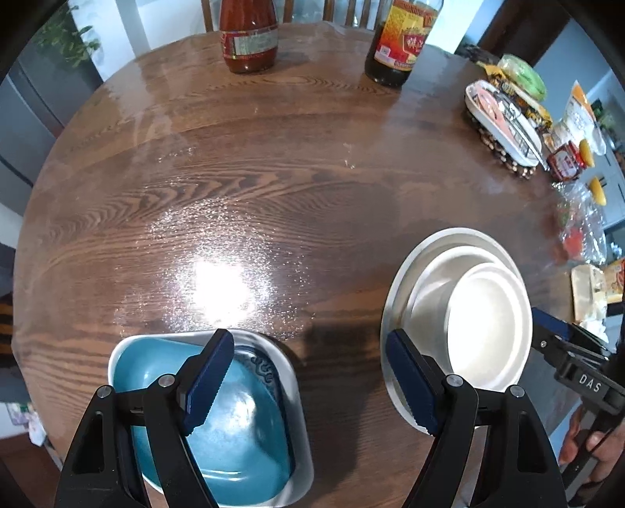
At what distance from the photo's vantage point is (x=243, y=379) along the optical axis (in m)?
0.130

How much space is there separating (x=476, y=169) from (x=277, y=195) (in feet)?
0.802

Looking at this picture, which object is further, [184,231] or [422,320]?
[184,231]

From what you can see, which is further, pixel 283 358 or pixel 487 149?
pixel 487 149

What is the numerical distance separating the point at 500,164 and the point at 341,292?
0.998ft

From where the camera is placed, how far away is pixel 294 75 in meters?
0.233

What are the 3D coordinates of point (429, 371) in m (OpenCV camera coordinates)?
(0.046, 0.041, 0.079)

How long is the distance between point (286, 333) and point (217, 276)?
2.61 inches

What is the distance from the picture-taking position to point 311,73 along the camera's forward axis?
0.777 ft

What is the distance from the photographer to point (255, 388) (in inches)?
5.15

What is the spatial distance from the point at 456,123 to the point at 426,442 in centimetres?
38.1

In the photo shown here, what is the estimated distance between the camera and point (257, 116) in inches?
8.27

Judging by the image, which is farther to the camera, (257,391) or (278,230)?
(278,230)

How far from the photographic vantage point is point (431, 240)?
0.434ft

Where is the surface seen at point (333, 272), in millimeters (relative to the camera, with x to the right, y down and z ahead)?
(17, 5, 181)

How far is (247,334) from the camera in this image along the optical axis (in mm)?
139

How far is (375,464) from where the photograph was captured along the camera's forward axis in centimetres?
14.8
